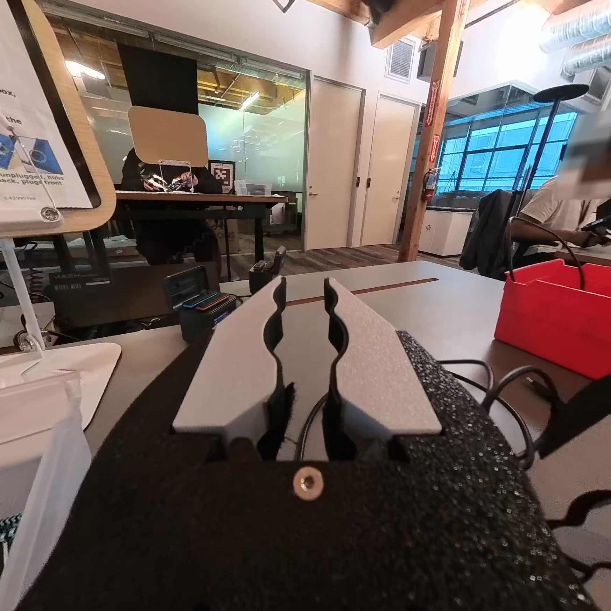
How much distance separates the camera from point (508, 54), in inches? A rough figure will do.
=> 138 in
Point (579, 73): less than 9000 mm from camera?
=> yes
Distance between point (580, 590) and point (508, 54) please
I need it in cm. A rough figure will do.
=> 562 cm
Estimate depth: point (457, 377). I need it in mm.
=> 303 mm
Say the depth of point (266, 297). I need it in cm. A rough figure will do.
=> 11 cm
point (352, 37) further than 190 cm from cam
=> yes
